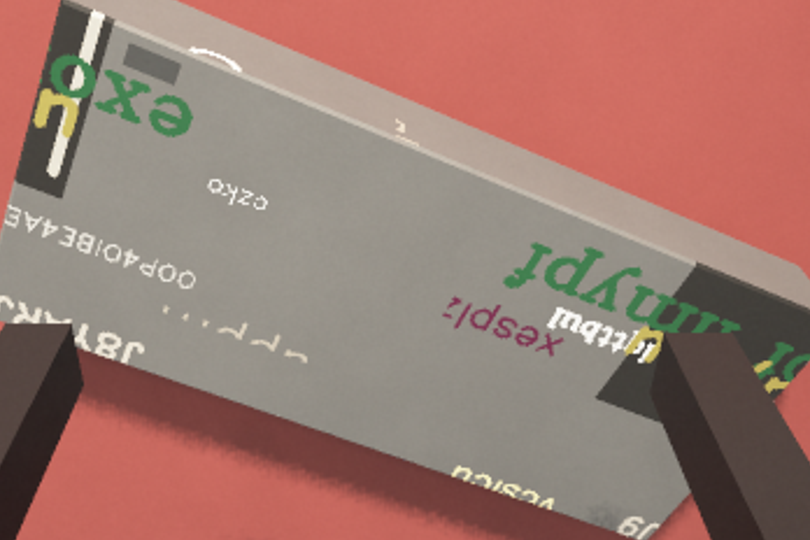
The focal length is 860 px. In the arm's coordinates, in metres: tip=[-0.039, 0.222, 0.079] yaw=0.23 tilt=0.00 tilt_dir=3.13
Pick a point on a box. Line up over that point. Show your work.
Box: pixel (368, 261)
Where the gripper would land: (367, 189)
Gap right in the image ≈ 0.000 m
Gap up in the image ≈ -0.017 m
Image right, in the arm's axes = (cos(yaw), sin(yaw)) = (cos(0.23), sin(0.23)) = (0.974, 0.228)
Image up, in the arm's axes = (-sin(yaw), cos(yaw)) = (-0.228, 0.974)
Move = gap right * image right + gap up * image up = 0.000 * (0.974, 0.228) + (-0.017) * (-0.228, 0.974) = (0.004, -0.017) m
New position = tip + move = (-0.039, 0.222) + (0.004, -0.017) = (-0.035, 0.205) m
Distance to move = sqrt(0.004^2 + (-0.017)^2) = 0.017 m
Lined up already (within 0.02 m)? 0.017 < 0.02, so yes
